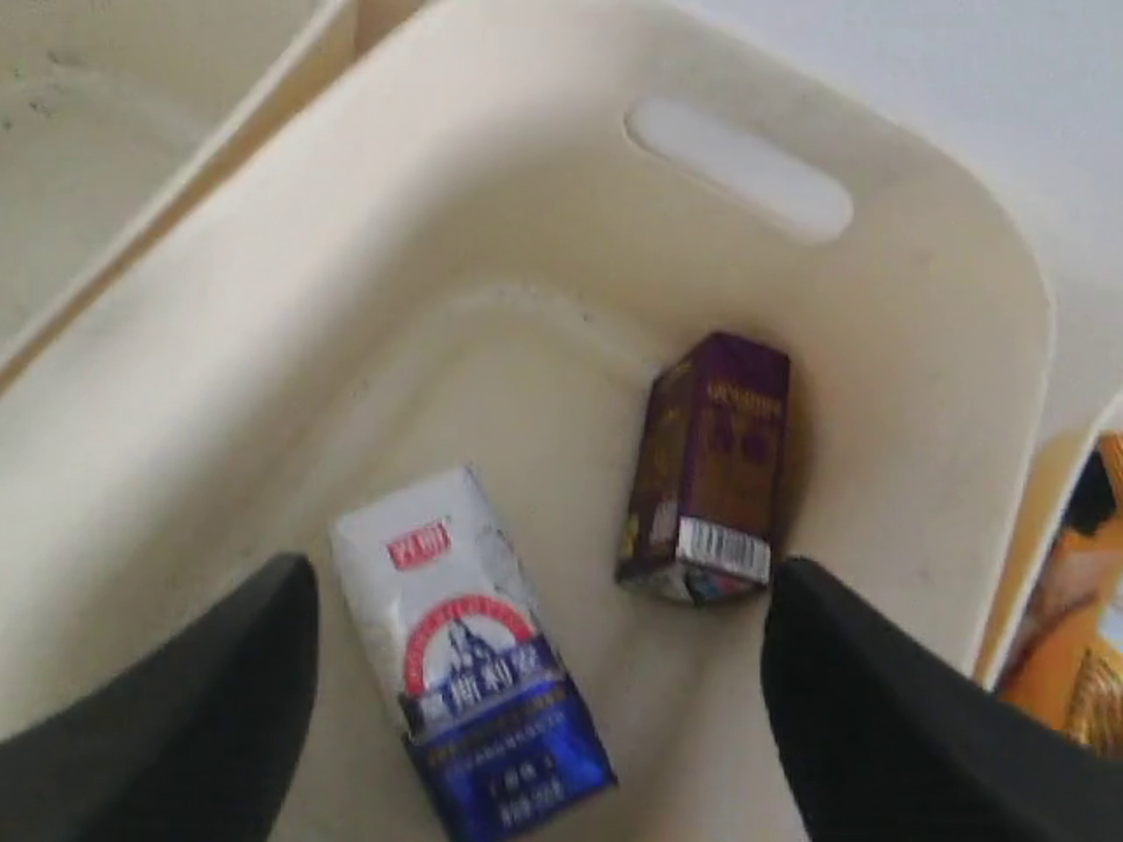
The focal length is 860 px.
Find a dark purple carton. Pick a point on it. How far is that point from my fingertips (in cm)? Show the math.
Where the fingertips would meet: pixel (555, 612), depth ≈ 12.0 cm
Dark purple carton: pixel (699, 525), depth ≈ 26.8 cm
Ahead = object depth − fingertip depth = 26.8 − 12.0 = 14.8 cm
Right of the fingertips ≈ 4.4 cm
Down from the fingertips ≈ 1.2 cm
Total distance = √(ahead² + right² + down²) = √(14.8² + 4.4² + 1.2²) = 15.5 cm
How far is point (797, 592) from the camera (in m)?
0.10
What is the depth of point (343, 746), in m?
0.10
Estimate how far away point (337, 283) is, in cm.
25.9
